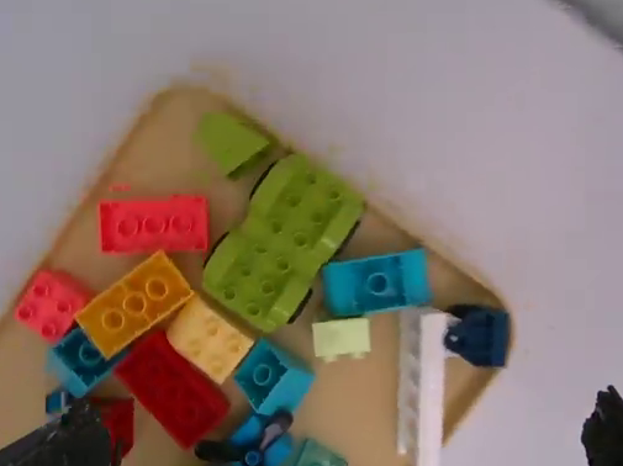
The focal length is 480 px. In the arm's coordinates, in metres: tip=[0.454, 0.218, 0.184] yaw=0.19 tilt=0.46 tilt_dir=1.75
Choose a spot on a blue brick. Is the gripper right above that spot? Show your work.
Blue brick: at (386, 281)
Going straight down, the gripper lands at: (339, 318)
Error right in the picture ≈ 0.027 m
Error up in the picture ≈ 0.020 m
Picture right, in the arm's axes = (cos(yaw), sin(yaw)) = (cos(0.19), sin(0.19)) = (0.982, 0.189)
Picture up, in the arm's axes = (-sin(yaw), cos(yaw)) = (-0.189, 0.982)
Move = error right · picture right + error up · picture up = 0.027 · (0.982, 0.189) + 0.020 · (-0.189, 0.982) = (0.023, 0.025) m
Target = tip + move = (0.454, 0.218) + (0.023, 0.025) = (0.477, 0.243) m
Length of the move = √(0.023² + 0.025²) = 0.034 m
Lined up (within 0.02 m)? 0.034 ≥ 0.02, so no
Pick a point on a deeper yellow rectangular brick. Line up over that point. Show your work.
Deeper yellow rectangular brick: at (153, 290)
Going straight down, the gripper lands at: (339, 318)
Error right in the picture ≈ -0.109 m
Error up in the picture ≈ 0.016 m
Picture right, in the arm's axes = (cos(yaw), sin(yaw)) = (cos(0.19), sin(0.19)) = (0.982, 0.189)
Picture up, in the arm's axes = (-sin(yaw), cos(yaw)) = (-0.189, 0.982)
Move = error right · picture right + error up · picture up = -0.109 · (0.982, 0.189) + 0.016 · (-0.189, 0.982) = (-0.110, -0.005) m
Target = tip + move = (0.454, 0.218) + (-0.110, -0.005) = (0.344, 0.213) m
Length of the move = √((-0.110)² + (-0.005)²) = 0.110 m
Lined up before the move (within 0.02 m)? 0.110 ≥ 0.02, so no
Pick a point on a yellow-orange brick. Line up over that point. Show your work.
Yellow-orange brick: at (200, 335)
Going straight down, the gripper lands at: (339, 318)
Error right in the picture ≈ -0.083 m
Error up in the picture ≈ -0.012 m
Picture right, in the arm's axes = (cos(yaw), sin(yaw)) = (cos(0.19), sin(0.19)) = (0.982, 0.189)
Picture up, in the arm's axes = (-sin(yaw), cos(yaw)) = (-0.189, 0.982)
Move = error right · picture right + error up · picture up = -0.083 · (0.982, 0.189) + (-0.012) · (-0.189, 0.982) = (-0.079, -0.027) m
Target = tip + move = (0.454, 0.218) + (-0.079, -0.027) = (0.375, 0.191) m
Length of the move = √((-0.079)² + (-0.027)²) = 0.083 m
Lined up before the move (within 0.02 m)? 0.083 ≥ 0.02, so no
